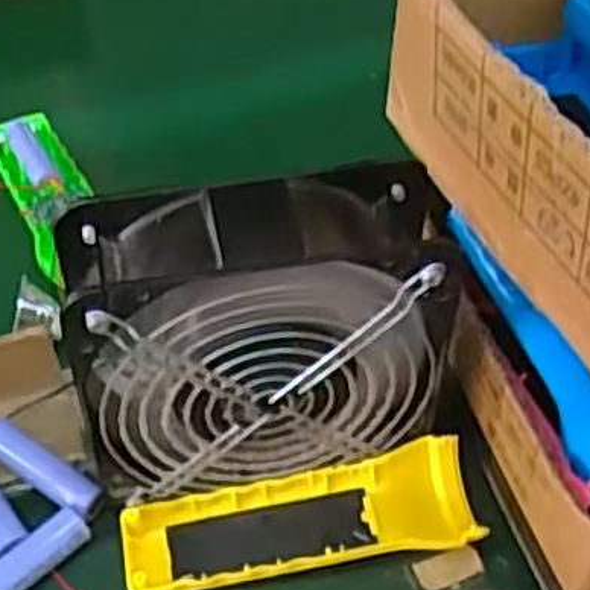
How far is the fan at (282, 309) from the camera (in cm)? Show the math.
Edge pixels: (63, 354), (458, 301)
Physical size ≈ 16.9 cm
Size in the image = √((458 - 63)² + (354 - 301)²) = 399 px
Focal length ≈ 980 px
Depth = focal length · physical size / size in the image = 980 · 16.9 / 399 = 41.5 cm
